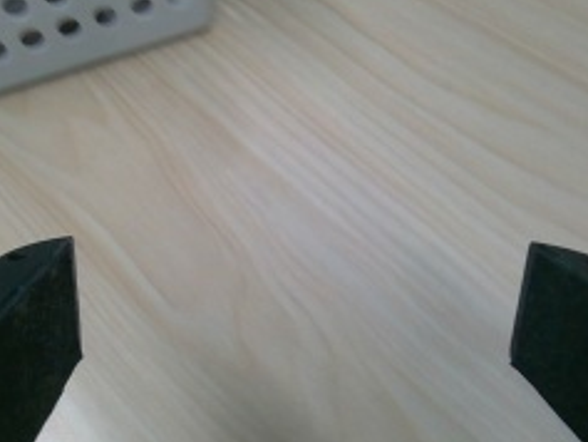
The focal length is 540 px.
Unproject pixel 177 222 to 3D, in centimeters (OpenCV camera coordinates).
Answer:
(-4.1, 0.0, 18.8)

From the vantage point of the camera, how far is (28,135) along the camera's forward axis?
0.680ft

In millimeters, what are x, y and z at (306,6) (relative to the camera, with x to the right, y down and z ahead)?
(5, -97, 246)

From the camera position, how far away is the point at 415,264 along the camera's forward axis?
7.13 inches

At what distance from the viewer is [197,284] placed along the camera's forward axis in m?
0.18

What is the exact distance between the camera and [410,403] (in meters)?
0.16

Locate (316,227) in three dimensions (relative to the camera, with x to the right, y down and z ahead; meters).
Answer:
(0.007, 0.002, 0.188)

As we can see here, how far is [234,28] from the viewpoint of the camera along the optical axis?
0.24 meters

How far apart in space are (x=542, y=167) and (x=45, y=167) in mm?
183

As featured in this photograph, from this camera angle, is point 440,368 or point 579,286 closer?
point 579,286

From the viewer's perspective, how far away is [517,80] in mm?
223

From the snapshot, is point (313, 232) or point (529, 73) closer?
point (313, 232)

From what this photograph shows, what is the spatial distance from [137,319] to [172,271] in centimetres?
1.9

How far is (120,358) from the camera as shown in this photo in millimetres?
163

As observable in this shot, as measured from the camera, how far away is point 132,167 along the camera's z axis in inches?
7.86

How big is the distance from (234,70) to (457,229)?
11.0cm

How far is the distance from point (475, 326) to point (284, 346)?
5.9cm

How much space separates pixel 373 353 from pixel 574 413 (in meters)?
0.08

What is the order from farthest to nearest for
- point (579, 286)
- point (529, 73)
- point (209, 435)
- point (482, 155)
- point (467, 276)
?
point (529, 73) → point (482, 155) → point (467, 276) → point (209, 435) → point (579, 286)

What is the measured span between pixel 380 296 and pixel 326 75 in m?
0.10

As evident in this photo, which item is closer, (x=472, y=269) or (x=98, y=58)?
(x=472, y=269)

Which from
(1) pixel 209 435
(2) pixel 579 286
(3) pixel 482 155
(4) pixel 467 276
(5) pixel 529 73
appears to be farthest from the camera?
(5) pixel 529 73

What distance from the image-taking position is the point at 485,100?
0.713ft
